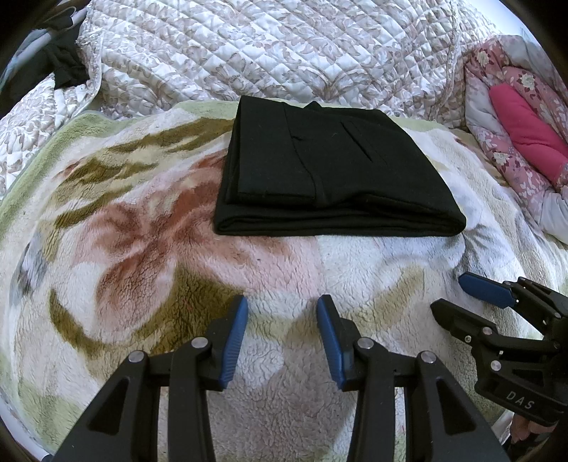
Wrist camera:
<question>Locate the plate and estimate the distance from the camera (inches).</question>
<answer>I can't answer that: there isn't a plate in the photo.</answer>
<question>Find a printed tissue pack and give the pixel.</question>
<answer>The camera can't see the printed tissue pack from here.</answer>
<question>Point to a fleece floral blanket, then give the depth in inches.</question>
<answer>(142, 249), 6 inches</answer>
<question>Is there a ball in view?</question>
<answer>No.</answer>
